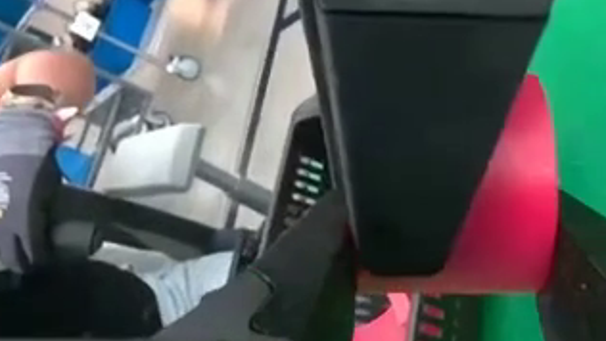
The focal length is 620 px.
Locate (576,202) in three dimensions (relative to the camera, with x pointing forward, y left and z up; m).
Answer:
(0.094, -0.043, -0.005)

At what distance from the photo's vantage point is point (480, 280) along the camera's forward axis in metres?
0.095

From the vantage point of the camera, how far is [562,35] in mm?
293

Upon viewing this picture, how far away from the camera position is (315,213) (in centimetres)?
9.5

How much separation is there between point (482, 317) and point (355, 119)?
210 mm

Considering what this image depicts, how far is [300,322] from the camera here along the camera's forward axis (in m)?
0.064

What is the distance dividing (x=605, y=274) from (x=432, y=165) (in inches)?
1.02

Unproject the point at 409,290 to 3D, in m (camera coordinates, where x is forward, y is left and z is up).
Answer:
(0.098, -0.017, -0.019)

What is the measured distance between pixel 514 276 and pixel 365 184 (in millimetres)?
28

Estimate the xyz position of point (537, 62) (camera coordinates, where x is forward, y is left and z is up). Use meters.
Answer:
(0.302, -0.120, 0.055)

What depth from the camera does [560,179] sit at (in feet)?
0.875

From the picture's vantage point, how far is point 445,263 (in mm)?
93

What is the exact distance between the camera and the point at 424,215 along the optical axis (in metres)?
0.087

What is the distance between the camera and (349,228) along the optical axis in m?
0.090

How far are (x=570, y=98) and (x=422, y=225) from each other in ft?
0.728

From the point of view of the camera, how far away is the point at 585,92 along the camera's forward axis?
271mm
